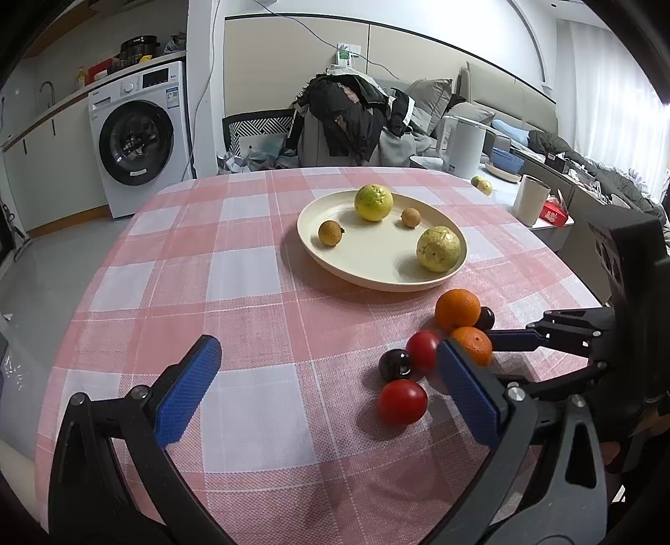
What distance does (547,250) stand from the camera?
1.058ft

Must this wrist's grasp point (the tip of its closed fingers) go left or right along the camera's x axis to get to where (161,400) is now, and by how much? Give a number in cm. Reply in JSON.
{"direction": "left", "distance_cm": 5.2}

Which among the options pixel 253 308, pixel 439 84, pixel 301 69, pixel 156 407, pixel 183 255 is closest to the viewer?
pixel 156 407

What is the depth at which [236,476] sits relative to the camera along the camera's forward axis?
11.0 cm

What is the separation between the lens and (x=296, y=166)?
62.99 inches

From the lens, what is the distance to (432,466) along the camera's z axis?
116 mm

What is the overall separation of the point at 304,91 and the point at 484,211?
3.507ft

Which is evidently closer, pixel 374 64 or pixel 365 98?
pixel 365 98

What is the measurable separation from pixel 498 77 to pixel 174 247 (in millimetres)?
2888

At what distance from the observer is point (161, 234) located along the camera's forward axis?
0.303m

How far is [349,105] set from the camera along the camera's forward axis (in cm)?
98.6

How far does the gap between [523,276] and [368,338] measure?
0.238 meters

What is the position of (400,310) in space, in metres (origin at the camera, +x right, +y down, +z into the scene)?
(0.066, 0.043, 0.224)

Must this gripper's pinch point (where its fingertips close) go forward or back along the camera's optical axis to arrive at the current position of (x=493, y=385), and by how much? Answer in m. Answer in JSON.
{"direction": "back", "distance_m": 0.063}

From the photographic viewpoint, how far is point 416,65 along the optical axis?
5.039 ft

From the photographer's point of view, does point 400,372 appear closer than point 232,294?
Yes

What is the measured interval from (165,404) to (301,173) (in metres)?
0.479

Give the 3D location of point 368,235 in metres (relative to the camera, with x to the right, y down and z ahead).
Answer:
(0.049, -0.033, 0.310)

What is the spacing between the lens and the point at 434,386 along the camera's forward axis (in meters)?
0.165

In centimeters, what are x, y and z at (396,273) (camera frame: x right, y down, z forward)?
(7.1, 1.1, 25.7)

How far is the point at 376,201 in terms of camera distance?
30.9cm

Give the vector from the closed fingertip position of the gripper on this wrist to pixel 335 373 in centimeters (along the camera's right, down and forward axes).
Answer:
(0.6, 4.5, 4.5)

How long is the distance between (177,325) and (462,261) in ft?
0.940

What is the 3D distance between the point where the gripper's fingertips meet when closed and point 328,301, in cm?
10.1

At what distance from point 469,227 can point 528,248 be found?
0.372 ft

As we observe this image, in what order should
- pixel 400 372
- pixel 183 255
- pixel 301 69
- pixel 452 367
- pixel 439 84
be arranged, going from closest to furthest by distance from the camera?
1. pixel 452 367
2. pixel 400 372
3. pixel 183 255
4. pixel 439 84
5. pixel 301 69

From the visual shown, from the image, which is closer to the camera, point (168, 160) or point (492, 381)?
point (492, 381)
